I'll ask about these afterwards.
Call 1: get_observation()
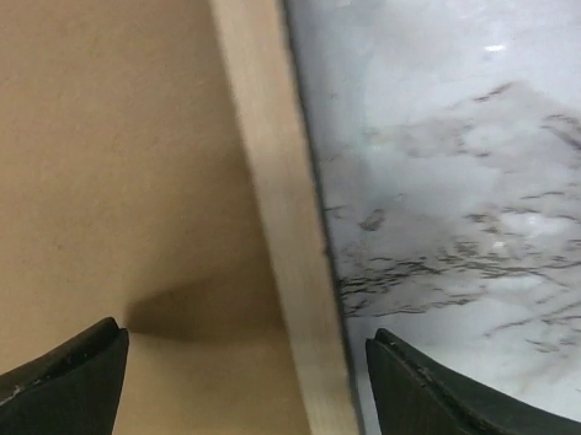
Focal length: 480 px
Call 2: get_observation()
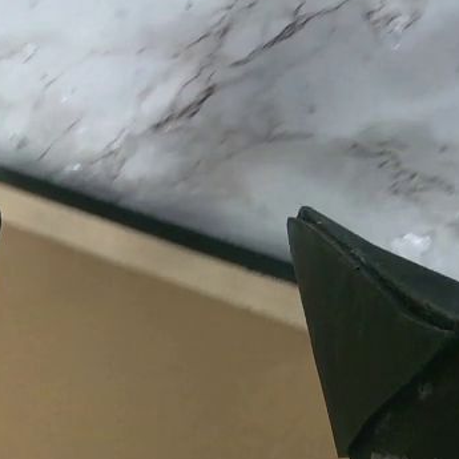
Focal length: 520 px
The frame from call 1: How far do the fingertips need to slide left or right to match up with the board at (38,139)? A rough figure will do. 0.06 metres to the left
